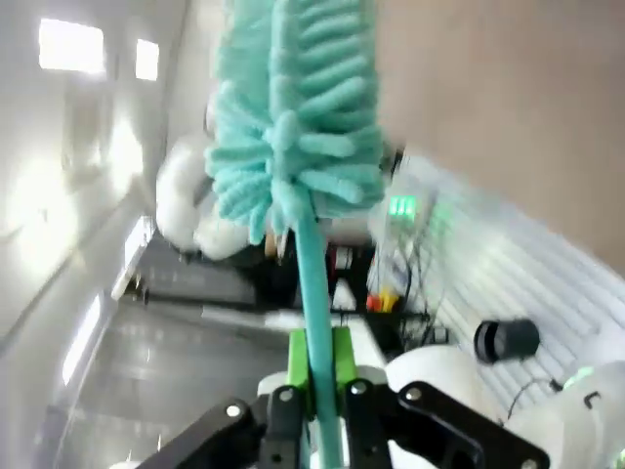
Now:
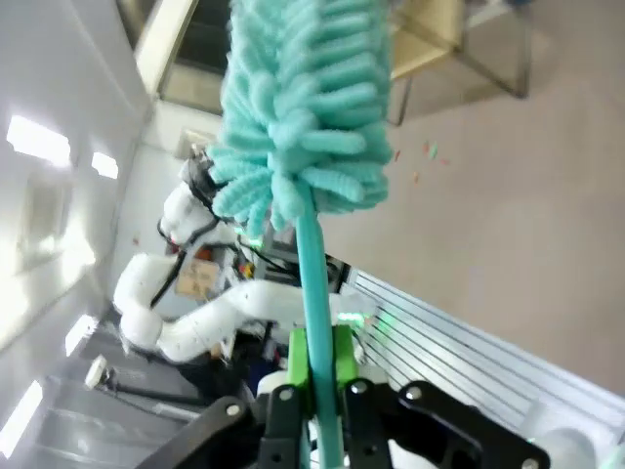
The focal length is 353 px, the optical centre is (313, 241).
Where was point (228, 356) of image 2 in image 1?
[281, 252]
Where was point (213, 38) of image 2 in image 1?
out of view
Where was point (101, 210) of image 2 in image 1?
[147, 120]
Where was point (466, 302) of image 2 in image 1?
[527, 197]
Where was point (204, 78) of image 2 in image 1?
out of view
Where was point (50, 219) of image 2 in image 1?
[93, 133]
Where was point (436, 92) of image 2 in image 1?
out of view
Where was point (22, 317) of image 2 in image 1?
[74, 235]
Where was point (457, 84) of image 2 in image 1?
out of view
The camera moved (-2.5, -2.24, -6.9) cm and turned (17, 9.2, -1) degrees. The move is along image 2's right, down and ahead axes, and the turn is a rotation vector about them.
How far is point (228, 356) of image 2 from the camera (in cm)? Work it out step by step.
Same point in image 1: (281, 252)
Lens distortion: too large to triangulate
Depth: about 242.6 cm
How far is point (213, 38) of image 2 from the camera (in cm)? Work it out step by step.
Same point in image 1: out of view, so can't triangulate
Depth: about 538.4 cm
